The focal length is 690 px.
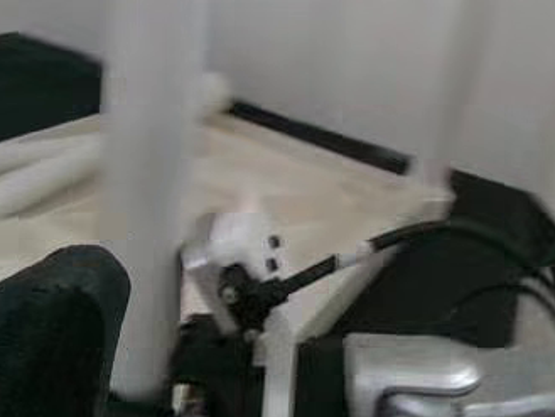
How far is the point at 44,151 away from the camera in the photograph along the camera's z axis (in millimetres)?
601

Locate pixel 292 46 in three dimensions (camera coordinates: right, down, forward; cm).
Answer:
(2.1, -21.6, 91.7)

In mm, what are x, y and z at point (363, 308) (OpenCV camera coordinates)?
(71, 82, 574)

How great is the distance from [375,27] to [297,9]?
0.344 feet

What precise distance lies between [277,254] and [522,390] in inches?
4.36

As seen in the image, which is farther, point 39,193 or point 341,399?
point 39,193

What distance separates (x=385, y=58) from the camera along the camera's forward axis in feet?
2.92

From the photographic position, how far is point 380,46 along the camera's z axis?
886 mm

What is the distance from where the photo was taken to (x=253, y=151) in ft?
2.53

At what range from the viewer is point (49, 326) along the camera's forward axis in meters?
0.08

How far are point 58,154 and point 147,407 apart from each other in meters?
0.38

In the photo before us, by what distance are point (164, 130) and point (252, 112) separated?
687 mm

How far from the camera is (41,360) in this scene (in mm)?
72

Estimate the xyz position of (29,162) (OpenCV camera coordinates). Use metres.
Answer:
(-0.208, -0.038, 0.583)

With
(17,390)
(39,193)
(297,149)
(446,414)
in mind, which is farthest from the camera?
(297,149)

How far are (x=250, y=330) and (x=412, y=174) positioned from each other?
0.51 meters

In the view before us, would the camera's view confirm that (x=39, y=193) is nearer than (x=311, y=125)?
Yes

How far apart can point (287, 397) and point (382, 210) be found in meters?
0.44

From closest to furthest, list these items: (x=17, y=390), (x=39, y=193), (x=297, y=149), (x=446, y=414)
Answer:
1. (x=17, y=390)
2. (x=446, y=414)
3. (x=39, y=193)
4. (x=297, y=149)

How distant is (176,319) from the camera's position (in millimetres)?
279

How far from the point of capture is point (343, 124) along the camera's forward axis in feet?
3.08

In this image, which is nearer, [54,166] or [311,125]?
[54,166]

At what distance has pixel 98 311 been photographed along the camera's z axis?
88 millimetres
